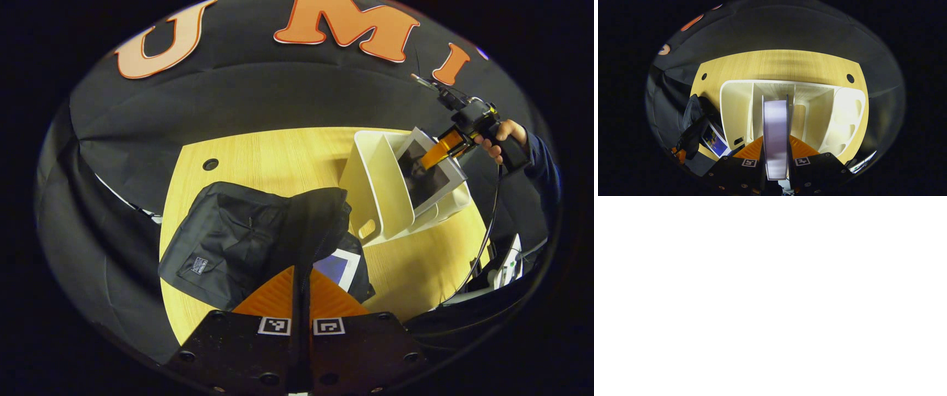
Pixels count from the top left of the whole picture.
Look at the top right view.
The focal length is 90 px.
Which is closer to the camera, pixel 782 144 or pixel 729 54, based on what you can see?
pixel 782 144

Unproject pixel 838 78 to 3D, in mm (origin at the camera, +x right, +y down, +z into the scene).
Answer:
(297, -111, 303)

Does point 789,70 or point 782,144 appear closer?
point 782,144

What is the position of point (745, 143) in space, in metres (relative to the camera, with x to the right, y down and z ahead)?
(-0.118, 0.208, 0.317)

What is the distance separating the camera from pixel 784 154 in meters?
0.112

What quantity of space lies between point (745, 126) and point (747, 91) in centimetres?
16.7

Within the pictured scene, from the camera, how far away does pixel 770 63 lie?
0.362 meters

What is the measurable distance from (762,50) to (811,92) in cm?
35.4

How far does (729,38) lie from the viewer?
23.6cm

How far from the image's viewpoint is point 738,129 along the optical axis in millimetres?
272

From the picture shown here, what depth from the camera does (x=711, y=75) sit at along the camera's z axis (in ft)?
1.374

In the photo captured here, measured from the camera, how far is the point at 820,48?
27.0cm

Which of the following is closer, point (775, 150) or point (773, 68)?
point (775, 150)

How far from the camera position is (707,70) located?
440 millimetres

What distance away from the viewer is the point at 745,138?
0.314 meters

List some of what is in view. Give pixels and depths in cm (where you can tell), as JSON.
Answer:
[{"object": "desk", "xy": [778, 63], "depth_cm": 35.5}, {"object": "bag", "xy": [691, 127]}, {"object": "shelf", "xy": [735, 109], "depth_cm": 25.2}]

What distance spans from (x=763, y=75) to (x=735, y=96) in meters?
0.169

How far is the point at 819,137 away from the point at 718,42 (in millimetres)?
540
